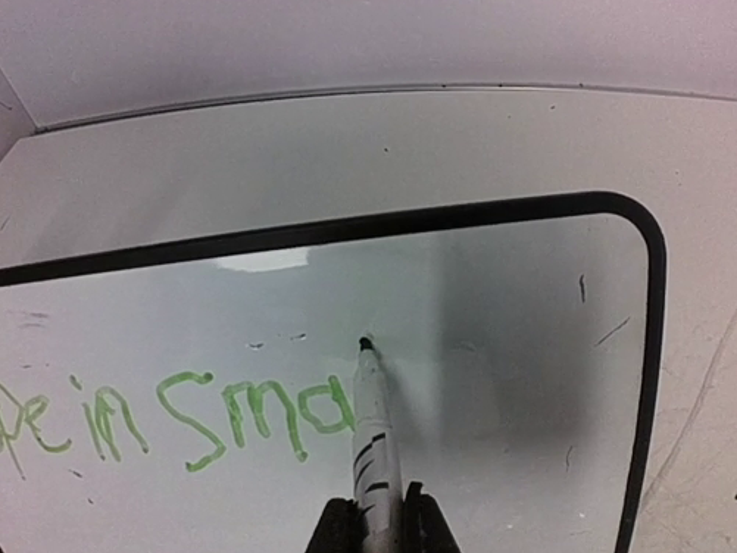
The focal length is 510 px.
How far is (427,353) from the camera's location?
0.459 ft

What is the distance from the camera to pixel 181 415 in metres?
0.151

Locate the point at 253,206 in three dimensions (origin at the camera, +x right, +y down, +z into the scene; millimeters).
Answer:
(-103, -62, 443)

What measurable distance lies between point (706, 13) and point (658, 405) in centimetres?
39.9

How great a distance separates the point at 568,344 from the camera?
137mm

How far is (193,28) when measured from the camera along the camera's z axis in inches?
21.25

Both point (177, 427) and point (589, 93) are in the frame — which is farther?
point (589, 93)

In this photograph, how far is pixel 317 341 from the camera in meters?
0.141

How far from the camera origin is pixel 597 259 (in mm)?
129

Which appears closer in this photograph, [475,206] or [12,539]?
[475,206]

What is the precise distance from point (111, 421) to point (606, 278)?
0.164 metres

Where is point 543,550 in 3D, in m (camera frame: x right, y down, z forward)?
(0.064, 0.102, 0.161)

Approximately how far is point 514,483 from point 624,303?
0.068 m

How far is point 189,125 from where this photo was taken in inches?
21.96

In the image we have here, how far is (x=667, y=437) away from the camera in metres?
0.254

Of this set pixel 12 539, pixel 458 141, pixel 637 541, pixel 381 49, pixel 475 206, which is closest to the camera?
pixel 475 206

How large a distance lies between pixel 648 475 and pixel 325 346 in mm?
221

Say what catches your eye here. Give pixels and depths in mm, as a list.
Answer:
- white marker [375,447]: 104 mm
- board [521,337]: 137 mm
